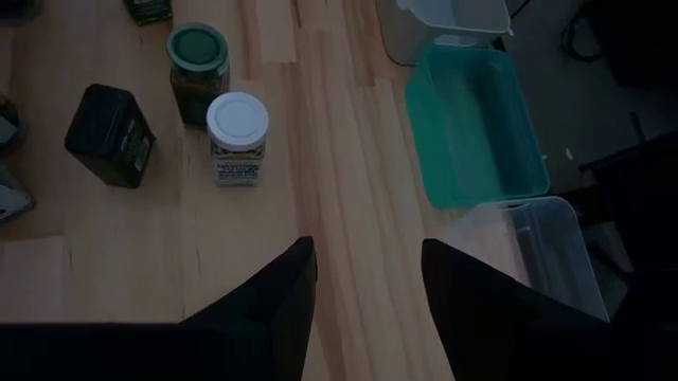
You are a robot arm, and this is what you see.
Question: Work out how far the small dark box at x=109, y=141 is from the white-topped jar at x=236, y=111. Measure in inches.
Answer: approx. 3.7 inches

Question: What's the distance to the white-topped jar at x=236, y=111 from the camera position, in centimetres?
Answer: approx. 25.8 centimetres

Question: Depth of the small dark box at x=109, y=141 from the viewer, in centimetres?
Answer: approx. 25.1 centimetres

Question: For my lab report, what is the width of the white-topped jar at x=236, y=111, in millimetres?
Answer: approx. 39 millimetres

